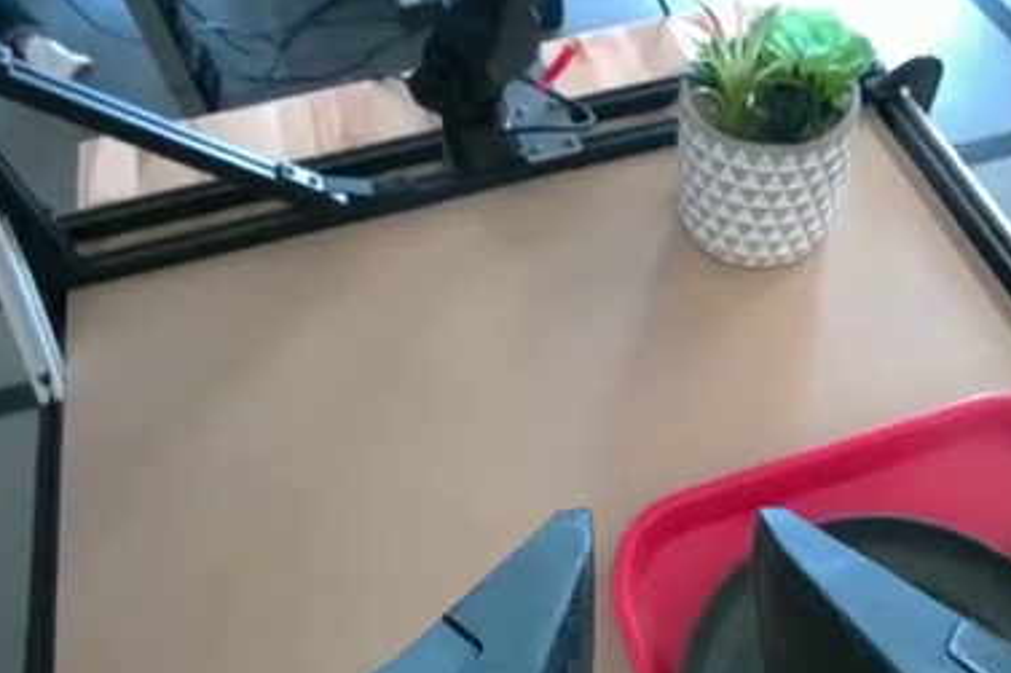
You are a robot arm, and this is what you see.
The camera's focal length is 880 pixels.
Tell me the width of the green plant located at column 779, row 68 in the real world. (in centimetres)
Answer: Approx. 12 cm
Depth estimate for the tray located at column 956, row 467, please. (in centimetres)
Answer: Approx. 61 cm
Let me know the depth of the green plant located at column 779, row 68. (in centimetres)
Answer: Approx. 60 cm
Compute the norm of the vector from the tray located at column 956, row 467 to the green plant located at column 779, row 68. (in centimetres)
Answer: Approx. 30 cm
